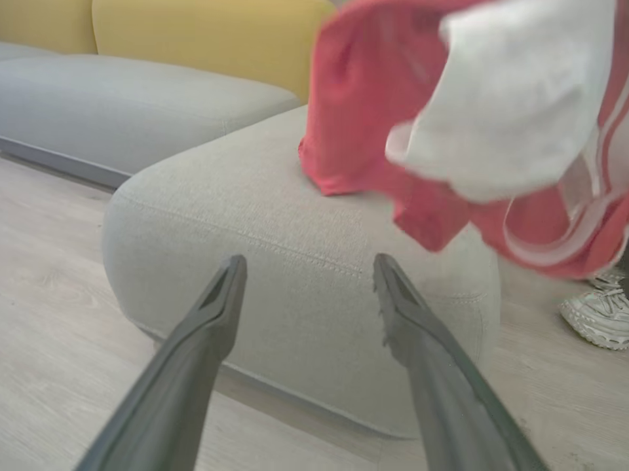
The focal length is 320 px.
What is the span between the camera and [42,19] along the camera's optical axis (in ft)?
5.159

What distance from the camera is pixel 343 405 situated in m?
0.453

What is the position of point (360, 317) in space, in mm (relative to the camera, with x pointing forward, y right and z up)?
(380, 54, -97)

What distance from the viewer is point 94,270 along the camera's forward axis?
0.804 metres

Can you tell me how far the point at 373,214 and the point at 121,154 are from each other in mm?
926

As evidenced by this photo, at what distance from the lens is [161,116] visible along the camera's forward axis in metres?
0.896

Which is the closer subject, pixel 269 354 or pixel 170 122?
pixel 269 354

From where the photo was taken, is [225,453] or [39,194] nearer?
[225,453]

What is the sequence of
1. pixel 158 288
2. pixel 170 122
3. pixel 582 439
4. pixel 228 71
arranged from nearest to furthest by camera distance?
1. pixel 158 288
2. pixel 582 439
3. pixel 170 122
4. pixel 228 71

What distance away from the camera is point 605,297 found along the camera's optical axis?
0.797 metres

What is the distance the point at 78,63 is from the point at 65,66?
88 mm

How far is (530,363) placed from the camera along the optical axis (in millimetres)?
720

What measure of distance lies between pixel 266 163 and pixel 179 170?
5.44 inches

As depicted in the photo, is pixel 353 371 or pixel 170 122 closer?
pixel 353 371

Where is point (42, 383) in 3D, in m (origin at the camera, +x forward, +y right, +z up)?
(0.556, -0.480, -0.263)

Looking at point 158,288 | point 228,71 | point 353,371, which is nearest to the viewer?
point 353,371

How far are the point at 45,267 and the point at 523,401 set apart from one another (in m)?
1.135

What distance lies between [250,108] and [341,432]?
85.8 centimetres

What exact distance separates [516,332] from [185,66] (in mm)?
1644

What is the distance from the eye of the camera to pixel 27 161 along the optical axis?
1260 millimetres

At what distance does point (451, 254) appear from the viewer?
38.1cm

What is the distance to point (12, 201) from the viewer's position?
1011 millimetres

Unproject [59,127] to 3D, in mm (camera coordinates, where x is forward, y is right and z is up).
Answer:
(1047, -859, 363)
